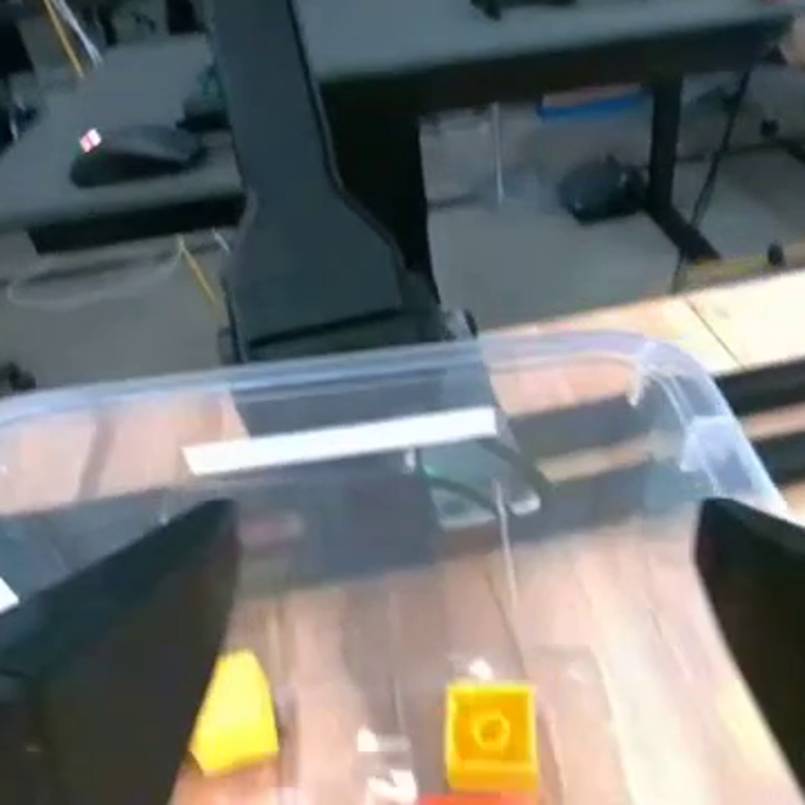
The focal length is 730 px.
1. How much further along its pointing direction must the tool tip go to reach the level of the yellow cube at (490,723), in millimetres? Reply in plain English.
Measured along the approach axis, the fingertips are short of the yellow cube at (490,723) by 117 millimetres.
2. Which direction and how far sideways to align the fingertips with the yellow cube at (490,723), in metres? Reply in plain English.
Centering the tool tip on the yellow cube at (490,723) calls for a sideways translation of 0.021 metres to the right.
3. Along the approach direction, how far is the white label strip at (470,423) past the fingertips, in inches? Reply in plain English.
The white label strip at (470,423) lies ahead of the gripper tips, along the gripper axis, by 5.3 inches.
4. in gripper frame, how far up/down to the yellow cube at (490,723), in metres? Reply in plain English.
The gripper's vertical error to the yellow cube at (490,723), expressed in its own frame, is 0.153 metres down.
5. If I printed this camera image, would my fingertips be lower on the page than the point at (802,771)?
No.
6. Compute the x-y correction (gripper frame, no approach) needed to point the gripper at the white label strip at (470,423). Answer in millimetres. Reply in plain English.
To center the white label strip at (470,423) on the tool axis, the gripper moves 11 millimetres to the right and 38 millimetres down.
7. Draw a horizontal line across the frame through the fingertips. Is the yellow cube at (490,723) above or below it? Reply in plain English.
The yellow cube at (490,723) appears below the fingertips in the frame.
